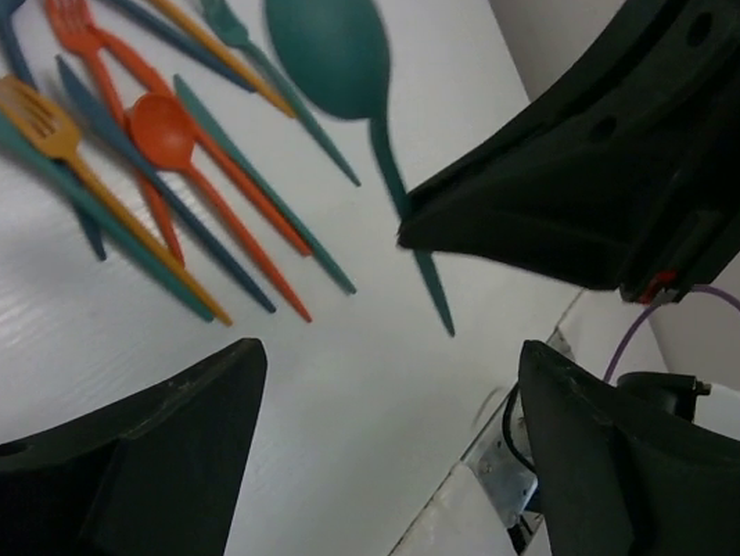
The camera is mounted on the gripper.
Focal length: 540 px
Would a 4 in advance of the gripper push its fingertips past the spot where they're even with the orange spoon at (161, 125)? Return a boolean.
false
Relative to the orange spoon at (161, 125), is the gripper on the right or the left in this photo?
right
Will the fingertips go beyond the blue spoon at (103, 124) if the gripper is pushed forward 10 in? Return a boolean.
true
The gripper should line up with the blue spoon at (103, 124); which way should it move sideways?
left
